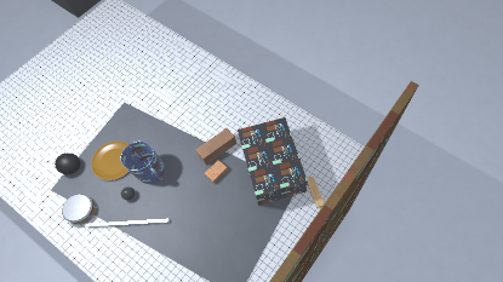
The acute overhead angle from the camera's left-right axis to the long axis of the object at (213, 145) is 38°.
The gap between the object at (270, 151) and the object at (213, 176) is 2.3 inches.
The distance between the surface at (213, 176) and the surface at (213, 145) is 3.6 inches.
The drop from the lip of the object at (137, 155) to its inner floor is 4.0 inches.
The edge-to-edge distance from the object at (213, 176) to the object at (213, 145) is 0.7 inches.
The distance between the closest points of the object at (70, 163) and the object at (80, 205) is 2.8 inches.
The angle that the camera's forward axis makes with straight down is 28°.
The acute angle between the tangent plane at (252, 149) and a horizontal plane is 0°.
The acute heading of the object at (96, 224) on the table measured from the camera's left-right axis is 1°.
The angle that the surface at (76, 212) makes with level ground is 1°.
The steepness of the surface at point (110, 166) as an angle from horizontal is 0°.
